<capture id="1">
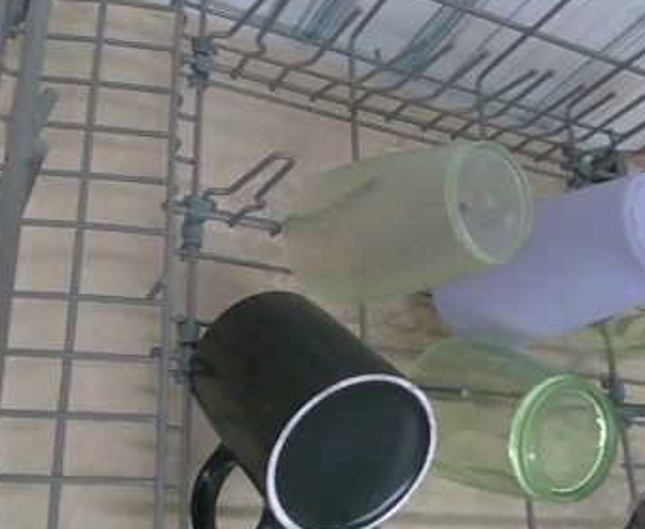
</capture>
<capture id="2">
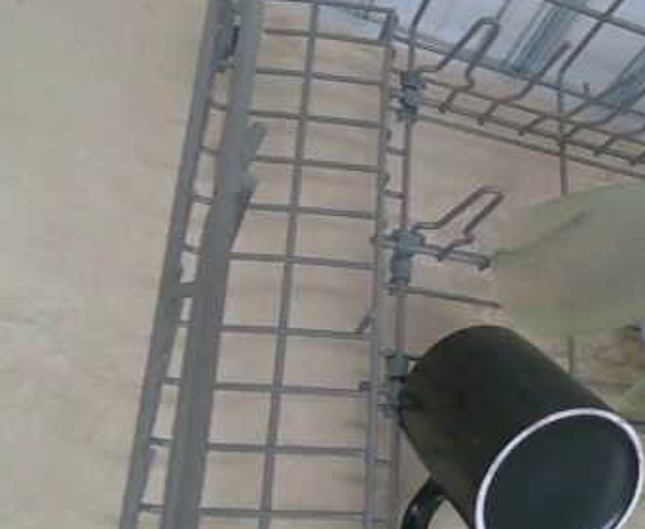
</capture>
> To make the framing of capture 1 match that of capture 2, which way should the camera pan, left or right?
Left
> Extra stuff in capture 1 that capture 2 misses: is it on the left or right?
Right
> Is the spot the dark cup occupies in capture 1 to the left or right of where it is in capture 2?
Left
